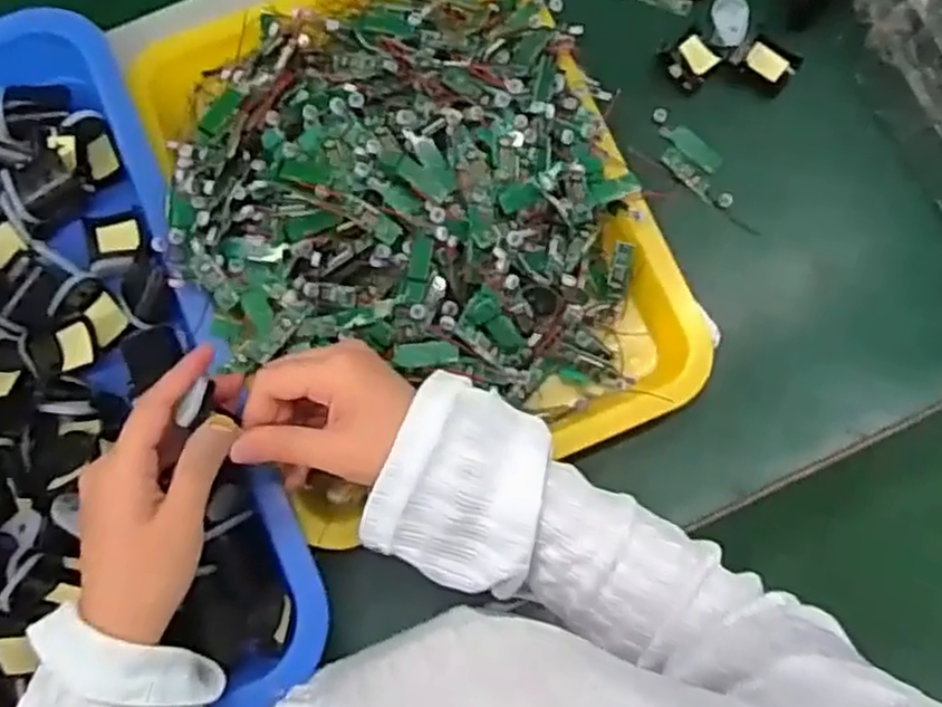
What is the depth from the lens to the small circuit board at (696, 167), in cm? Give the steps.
Edge pixels: (661, 135), (731, 197)
Physical span across the view ~ 5.9 cm
Apparent span = sqrt((731 - 661)**2 + (197 - 135)**2) = 94 px
Focal length ~ 820 px
Distance = focal length * physical span / apparent span = 820 * 5.9 / 94 = 51.5 cm
